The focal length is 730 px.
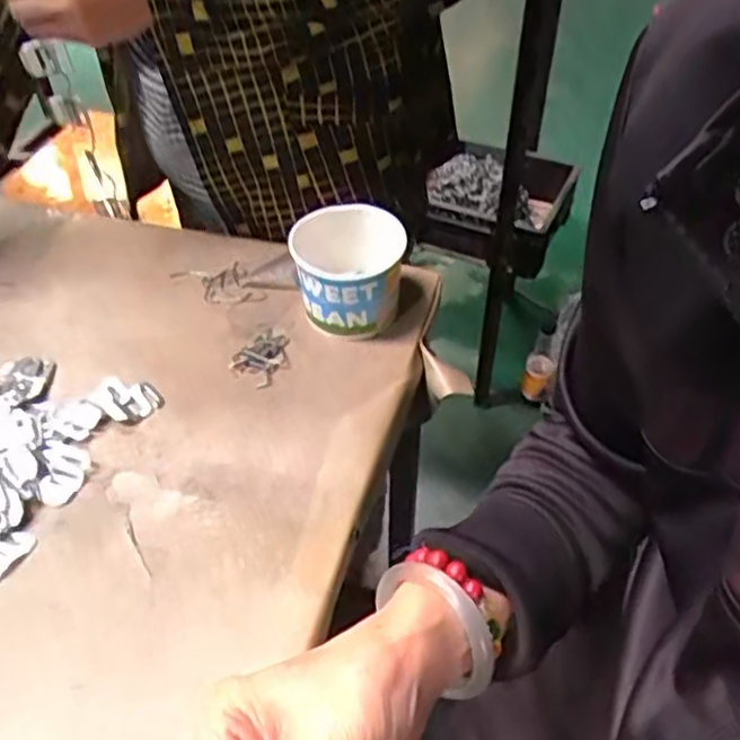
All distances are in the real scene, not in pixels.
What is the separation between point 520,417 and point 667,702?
1.325 meters

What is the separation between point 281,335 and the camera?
0.610 meters

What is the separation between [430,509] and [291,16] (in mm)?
1070

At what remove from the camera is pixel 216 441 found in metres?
0.537

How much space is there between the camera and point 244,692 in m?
0.270

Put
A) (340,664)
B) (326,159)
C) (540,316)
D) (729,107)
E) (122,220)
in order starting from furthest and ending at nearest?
(540,316), (122,220), (326,159), (340,664), (729,107)

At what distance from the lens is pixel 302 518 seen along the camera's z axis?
1.613 feet

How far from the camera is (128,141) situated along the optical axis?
71.2 centimetres

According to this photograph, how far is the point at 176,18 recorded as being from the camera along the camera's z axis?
584mm

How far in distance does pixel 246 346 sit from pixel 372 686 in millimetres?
373

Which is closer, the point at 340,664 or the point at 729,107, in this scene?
the point at 729,107

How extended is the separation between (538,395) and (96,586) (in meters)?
1.221

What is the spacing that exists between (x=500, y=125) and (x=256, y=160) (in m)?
0.578

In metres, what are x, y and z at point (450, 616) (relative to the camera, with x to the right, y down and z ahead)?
(0.034, 0.104, 0.309)

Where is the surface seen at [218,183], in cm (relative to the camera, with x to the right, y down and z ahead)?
(-14.3, -17.5, 68.8)

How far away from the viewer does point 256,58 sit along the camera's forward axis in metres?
0.599

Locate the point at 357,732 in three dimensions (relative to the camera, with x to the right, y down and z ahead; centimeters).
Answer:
(-0.5, 12.7, 25.6)

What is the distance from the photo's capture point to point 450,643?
307 millimetres

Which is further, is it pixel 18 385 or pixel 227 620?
pixel 18 385

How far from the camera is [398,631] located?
0.294 m

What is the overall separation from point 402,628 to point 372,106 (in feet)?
1.594

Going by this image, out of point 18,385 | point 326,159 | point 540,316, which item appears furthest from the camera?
point 540,316

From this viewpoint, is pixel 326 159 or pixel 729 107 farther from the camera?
pixel 326 159
